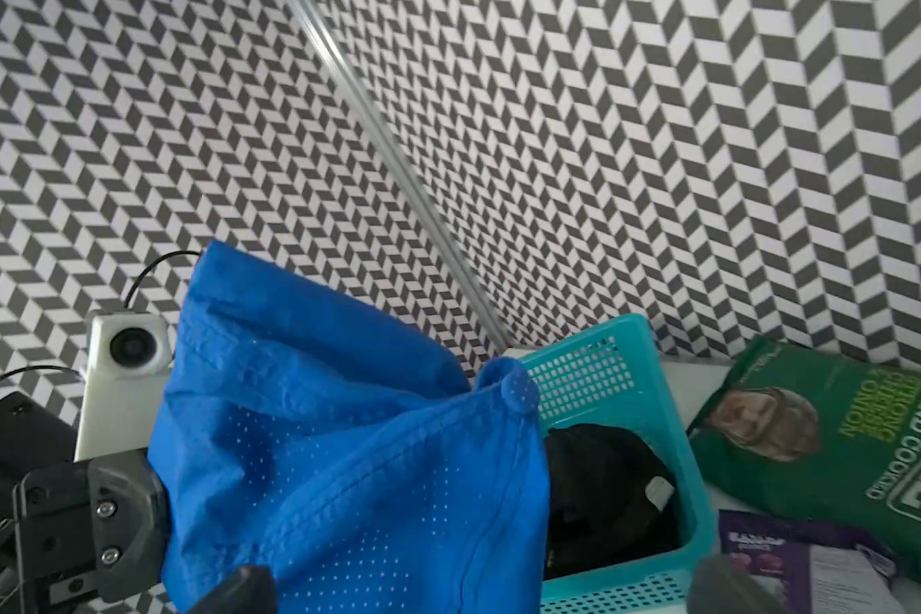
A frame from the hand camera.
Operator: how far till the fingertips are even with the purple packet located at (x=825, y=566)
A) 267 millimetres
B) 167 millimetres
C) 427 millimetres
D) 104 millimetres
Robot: B
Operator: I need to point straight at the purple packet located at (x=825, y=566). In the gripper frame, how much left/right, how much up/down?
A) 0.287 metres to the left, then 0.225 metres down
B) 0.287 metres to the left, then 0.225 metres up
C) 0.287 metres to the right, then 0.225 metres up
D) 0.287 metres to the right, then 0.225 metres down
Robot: D
